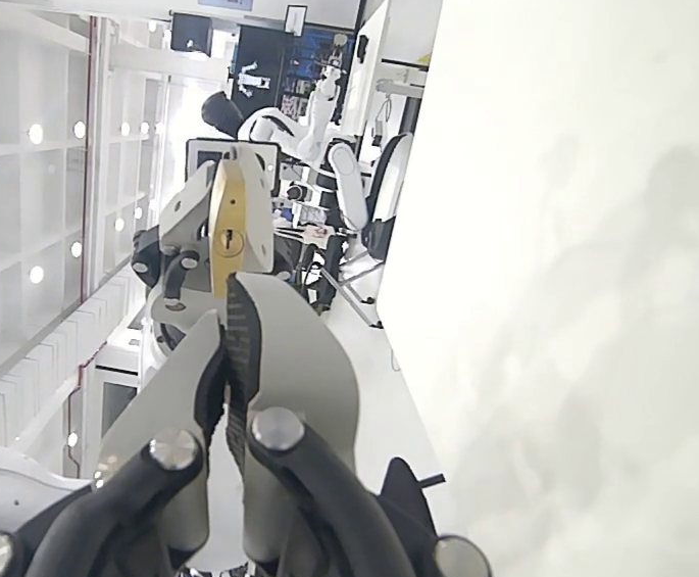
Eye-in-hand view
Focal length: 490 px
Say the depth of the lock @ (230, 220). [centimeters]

18.3 cm

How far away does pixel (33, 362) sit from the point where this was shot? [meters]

4.414 m

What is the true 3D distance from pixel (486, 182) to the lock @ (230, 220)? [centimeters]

43.9 cm

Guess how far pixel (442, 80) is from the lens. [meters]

0.779 m

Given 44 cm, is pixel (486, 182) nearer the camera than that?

no

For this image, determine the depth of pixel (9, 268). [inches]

160.1 in

